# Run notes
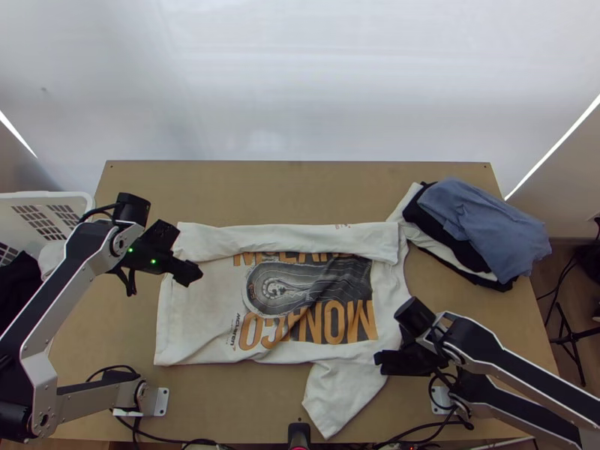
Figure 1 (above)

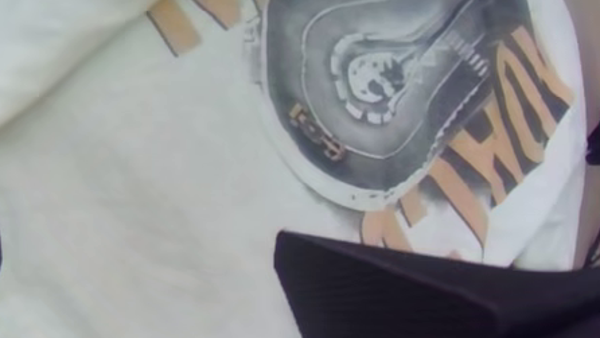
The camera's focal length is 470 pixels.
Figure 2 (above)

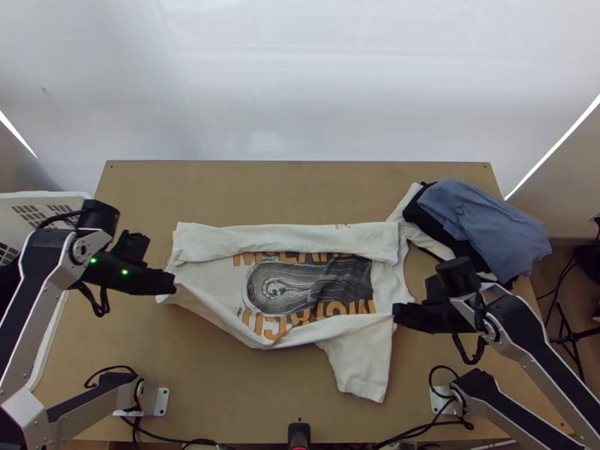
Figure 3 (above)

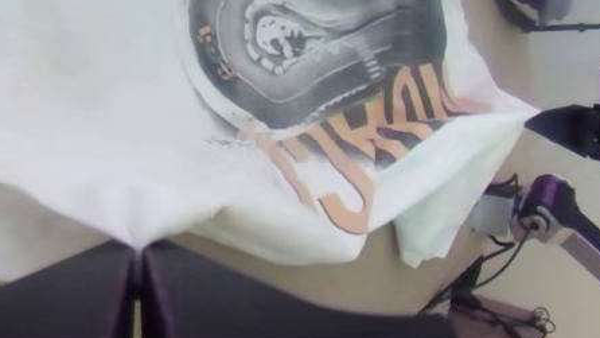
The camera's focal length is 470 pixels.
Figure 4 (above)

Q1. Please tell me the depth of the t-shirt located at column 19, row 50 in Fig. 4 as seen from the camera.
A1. Around 209 millimetres.

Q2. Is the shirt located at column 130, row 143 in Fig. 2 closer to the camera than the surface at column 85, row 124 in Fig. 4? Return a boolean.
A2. True

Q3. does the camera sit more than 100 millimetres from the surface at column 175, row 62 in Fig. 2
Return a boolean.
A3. True

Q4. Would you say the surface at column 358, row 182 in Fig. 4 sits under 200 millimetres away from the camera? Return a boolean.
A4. False

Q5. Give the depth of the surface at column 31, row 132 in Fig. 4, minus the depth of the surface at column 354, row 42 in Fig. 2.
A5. -69 millimetres.

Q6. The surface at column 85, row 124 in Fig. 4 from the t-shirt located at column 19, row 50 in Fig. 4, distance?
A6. Around 57 millimetres.

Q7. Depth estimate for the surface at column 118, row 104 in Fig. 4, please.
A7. Around 256 millimetres.

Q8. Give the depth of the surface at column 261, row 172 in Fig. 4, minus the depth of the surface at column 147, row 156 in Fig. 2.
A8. 118 millimetres.

